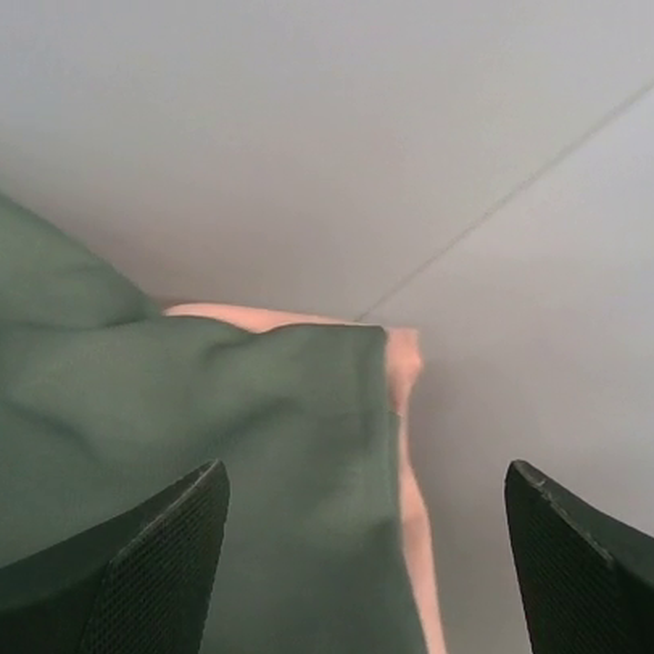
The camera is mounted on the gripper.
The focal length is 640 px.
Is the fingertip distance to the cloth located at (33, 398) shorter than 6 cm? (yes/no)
no
